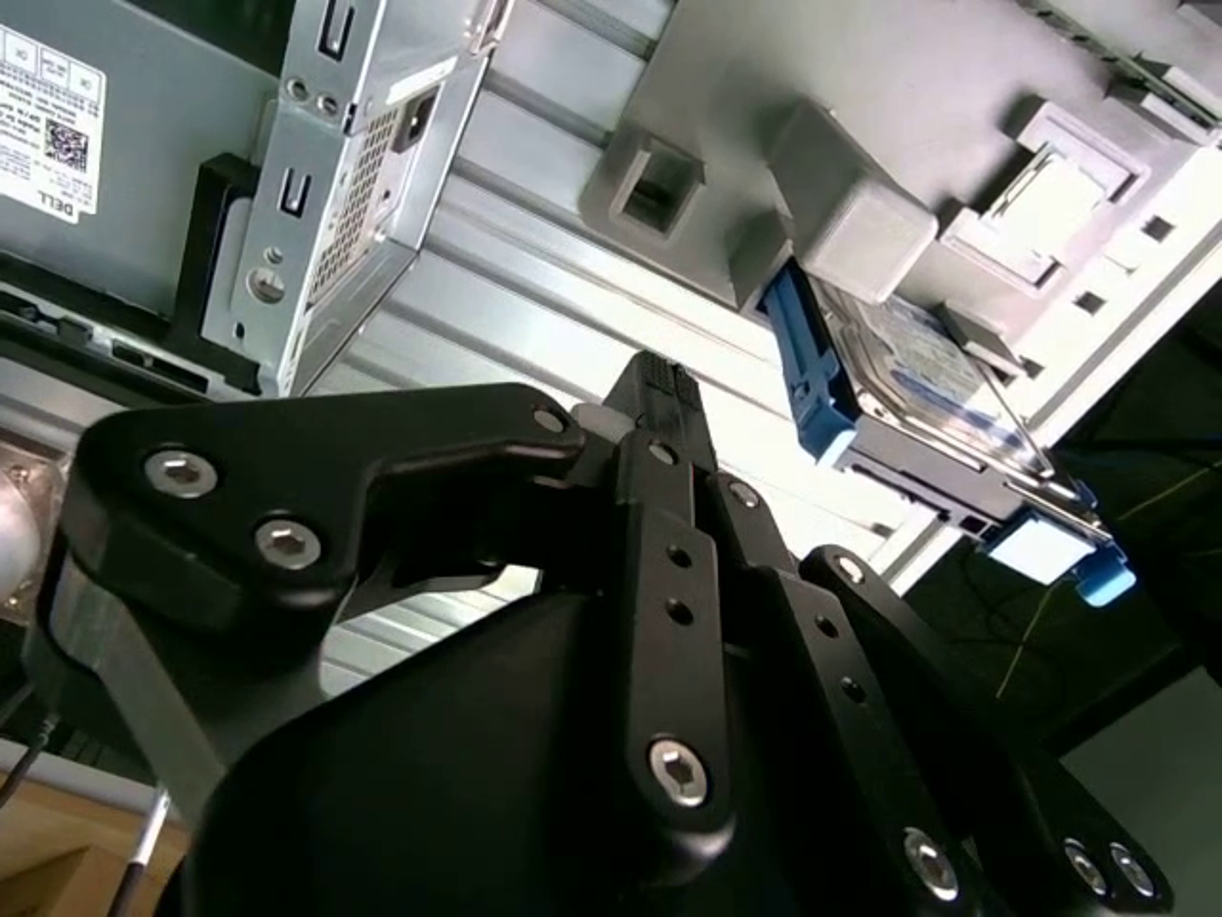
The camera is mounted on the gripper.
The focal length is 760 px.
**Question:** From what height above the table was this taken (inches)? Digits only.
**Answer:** 13.5

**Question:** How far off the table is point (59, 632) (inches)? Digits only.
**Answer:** 11.6

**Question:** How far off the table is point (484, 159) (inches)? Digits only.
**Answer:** 0.0

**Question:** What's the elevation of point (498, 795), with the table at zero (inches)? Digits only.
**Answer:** 12.2

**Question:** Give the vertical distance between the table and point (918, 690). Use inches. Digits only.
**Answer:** 10.8

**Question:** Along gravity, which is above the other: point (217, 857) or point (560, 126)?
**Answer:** point (217, 857)

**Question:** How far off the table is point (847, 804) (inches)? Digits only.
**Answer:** 11.9

